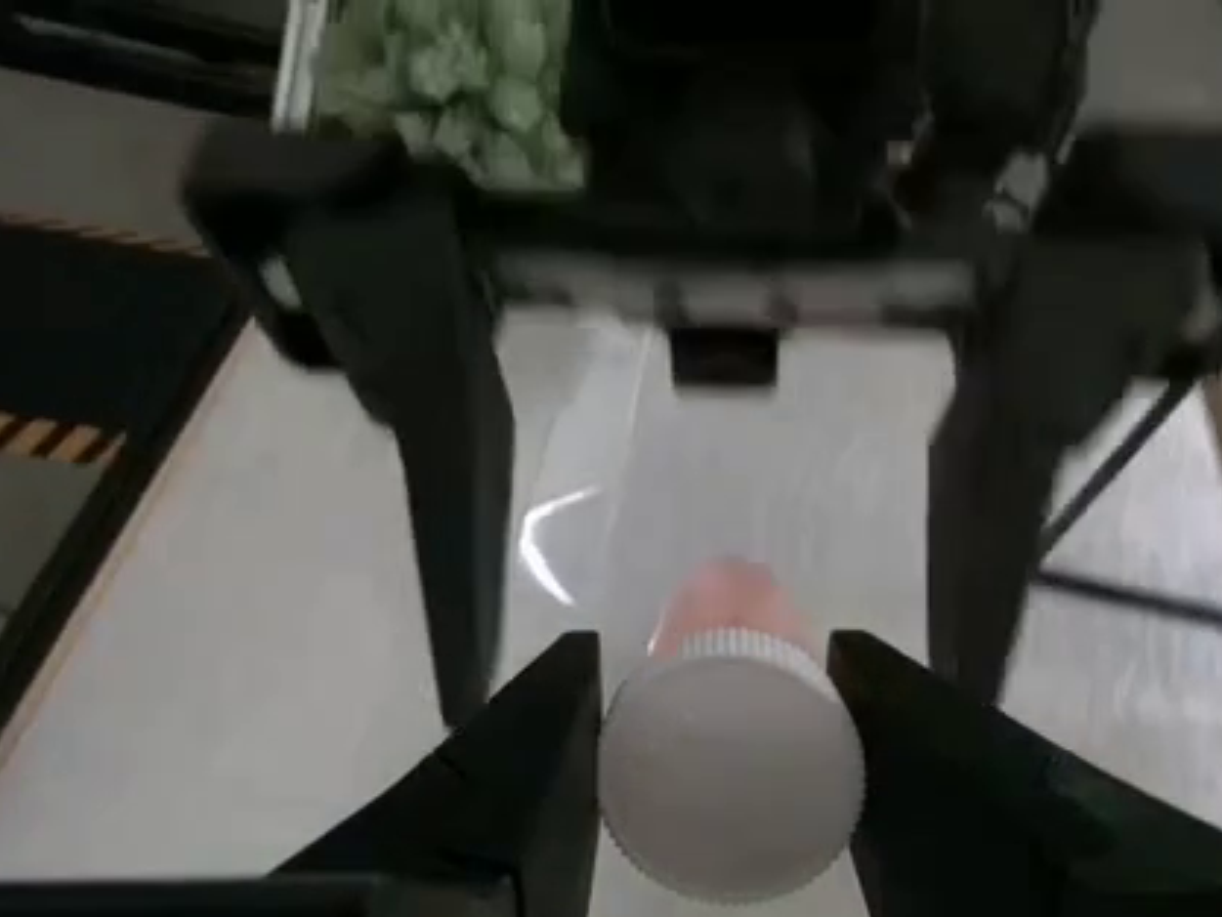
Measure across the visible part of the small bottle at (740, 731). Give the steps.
Real size ≈ 2.2 cm
Edges: (601, 800), (830, 688)
Size in pixels = √((830 − 601)² + (800 − 688)²) = 255 px
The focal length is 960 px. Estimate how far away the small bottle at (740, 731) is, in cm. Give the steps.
Depth = focal length × real size ÷ size in pixels = 960 × 2.2 ÷ 255 = 8.3 cm
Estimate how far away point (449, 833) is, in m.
0.063
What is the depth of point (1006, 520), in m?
0.130
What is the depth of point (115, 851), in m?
0.324
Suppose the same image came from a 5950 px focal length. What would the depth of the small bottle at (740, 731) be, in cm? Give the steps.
Depth = focal length × real size ÷ size in pixels = 5950 × 2.2 ÷ 255 = 51.3 cm
